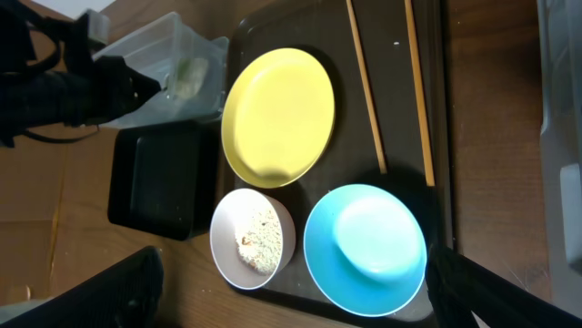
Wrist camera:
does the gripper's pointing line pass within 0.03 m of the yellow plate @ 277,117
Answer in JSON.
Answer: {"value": false}
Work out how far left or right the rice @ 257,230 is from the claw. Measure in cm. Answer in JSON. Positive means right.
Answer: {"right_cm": -4.2}
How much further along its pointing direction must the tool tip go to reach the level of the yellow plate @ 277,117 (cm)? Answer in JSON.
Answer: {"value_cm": 32.0}
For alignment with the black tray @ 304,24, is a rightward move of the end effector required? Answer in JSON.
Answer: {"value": true}
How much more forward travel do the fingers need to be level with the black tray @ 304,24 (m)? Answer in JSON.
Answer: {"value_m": 0.364}
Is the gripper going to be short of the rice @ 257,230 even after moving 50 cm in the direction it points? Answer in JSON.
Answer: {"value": false}
